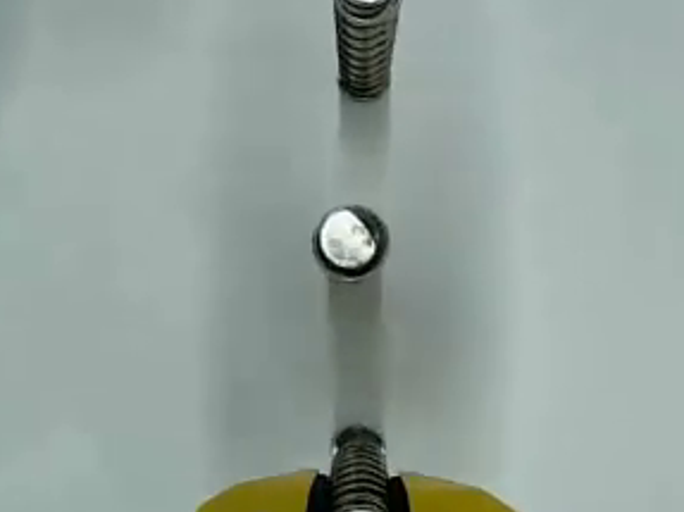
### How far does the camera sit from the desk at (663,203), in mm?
Approx. 152 mm

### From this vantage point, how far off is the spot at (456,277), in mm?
Approx. 153 mm

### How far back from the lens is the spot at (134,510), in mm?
Approx. 150 mm

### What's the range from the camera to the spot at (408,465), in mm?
Approx. 149 mm

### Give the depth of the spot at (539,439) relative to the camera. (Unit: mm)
Approx. 149 mm

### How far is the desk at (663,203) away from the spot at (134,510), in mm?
Approx. 215 mm

